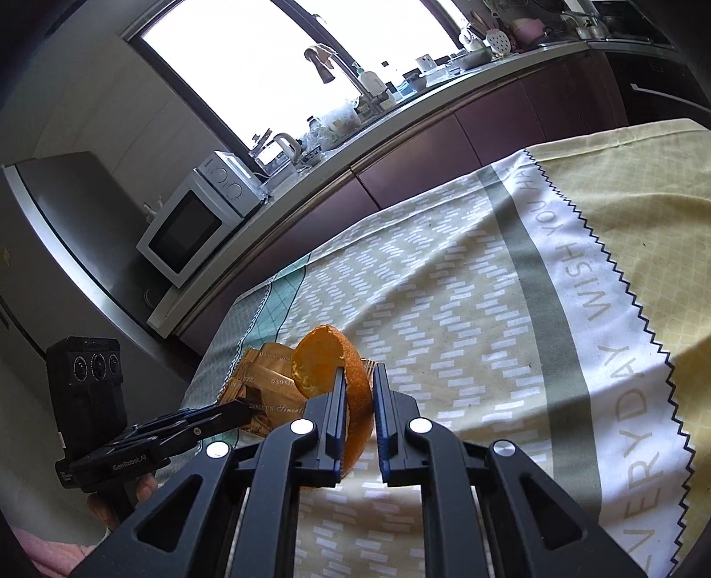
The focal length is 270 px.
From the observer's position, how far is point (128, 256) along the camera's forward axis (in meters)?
0.75

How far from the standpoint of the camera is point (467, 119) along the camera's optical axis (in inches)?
23.58

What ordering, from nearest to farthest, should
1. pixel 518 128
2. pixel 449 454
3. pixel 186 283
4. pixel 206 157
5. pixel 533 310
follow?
pixel 449 454
pixel 533 310
pixel 518 128
pixel 186 283
pixel 206 157

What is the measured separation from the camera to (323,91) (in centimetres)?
101.1

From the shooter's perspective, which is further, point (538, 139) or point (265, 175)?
point (265, 175)

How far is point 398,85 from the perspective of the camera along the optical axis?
3.012 ft

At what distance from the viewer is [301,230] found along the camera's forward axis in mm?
679

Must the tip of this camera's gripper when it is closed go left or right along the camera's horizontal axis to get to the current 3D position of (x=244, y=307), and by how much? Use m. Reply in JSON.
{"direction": "left", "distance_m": 0.218}

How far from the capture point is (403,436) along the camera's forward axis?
0.08 m

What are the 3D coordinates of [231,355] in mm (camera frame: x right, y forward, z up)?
(-196, 388, -74)

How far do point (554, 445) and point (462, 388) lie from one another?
0.221 feet

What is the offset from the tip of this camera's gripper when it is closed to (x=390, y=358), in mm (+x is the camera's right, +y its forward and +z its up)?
(24, 73, -1)

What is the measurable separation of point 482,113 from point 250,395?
2.895 feet

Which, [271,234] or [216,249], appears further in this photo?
[216,249]

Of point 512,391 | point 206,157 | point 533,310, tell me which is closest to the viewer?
point 512,391

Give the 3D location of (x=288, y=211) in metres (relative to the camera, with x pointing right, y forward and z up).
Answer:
(-0.175, 0.650, 0.246)

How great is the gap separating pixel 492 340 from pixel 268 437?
14.1cm

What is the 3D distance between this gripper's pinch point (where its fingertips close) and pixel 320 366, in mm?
21

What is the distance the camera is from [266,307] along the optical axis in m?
0.42

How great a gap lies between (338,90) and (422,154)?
80.3 cm

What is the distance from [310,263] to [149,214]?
96.1 cm

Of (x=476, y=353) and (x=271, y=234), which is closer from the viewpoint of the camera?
(x=476, y=353)

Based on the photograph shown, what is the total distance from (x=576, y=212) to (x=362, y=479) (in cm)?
25.5

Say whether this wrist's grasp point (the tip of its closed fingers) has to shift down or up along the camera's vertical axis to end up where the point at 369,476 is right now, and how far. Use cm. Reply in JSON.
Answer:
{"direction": "down", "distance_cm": 6.5}

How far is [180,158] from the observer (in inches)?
35.93

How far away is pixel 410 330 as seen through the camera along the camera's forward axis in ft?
0.68

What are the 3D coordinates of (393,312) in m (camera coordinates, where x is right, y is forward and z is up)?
(0.031, 0.231, -0.004)
